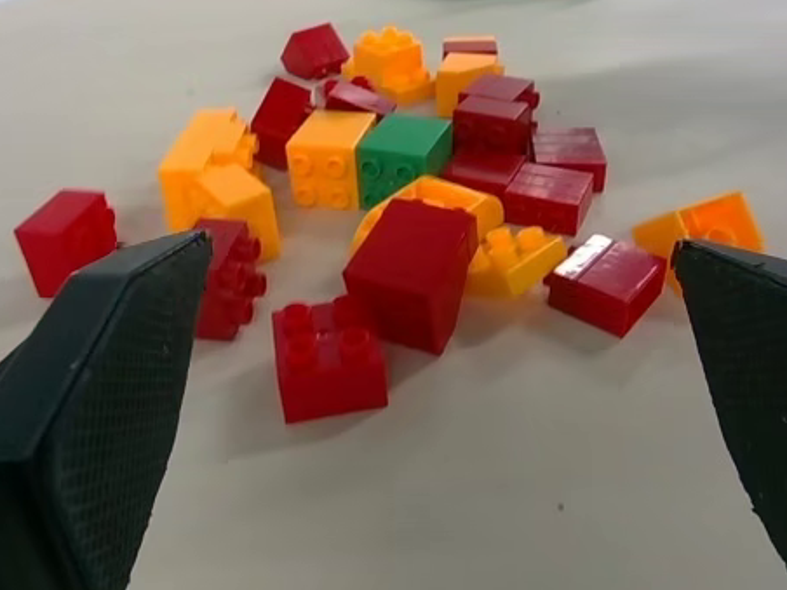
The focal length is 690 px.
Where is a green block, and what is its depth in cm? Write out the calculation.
Position in the image: (404, 154)
Edge pixels: (358, 172), (451, 125)
Apparent span = sqrt((451 - 358)^2 + (172 - 125)^2) = 104 px
True span ≈ 4.8 cm
Distance = focal length * true span / apparent span = 690 * 4.8 / 104 = 31.8 cm
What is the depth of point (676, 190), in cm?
30.1
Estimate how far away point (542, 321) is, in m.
0.235
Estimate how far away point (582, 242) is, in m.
0.270
